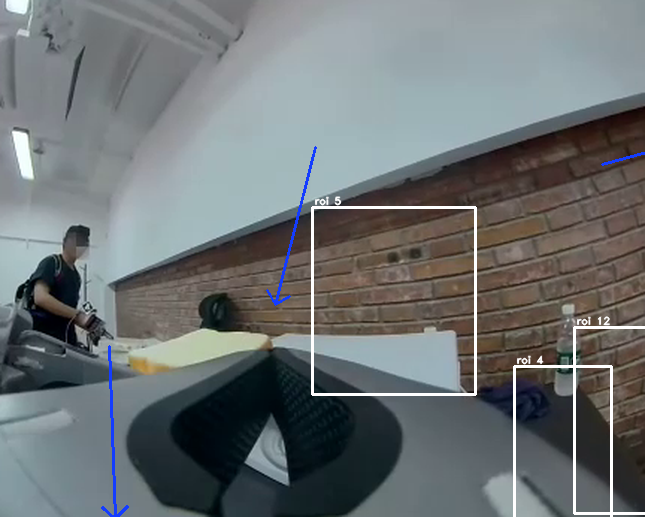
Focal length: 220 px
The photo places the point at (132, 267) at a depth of 181 centimeters.
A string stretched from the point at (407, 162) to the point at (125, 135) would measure 303 centimeters.
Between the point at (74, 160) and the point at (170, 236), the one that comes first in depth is the point at (170, 236).
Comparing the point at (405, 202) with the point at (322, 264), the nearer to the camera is the point at (405, 202).
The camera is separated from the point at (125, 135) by 179 centimeters.
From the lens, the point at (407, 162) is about 58 centimeters away.
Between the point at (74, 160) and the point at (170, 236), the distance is 278 centimeters.
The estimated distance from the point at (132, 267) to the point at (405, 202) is 248 centimeters.
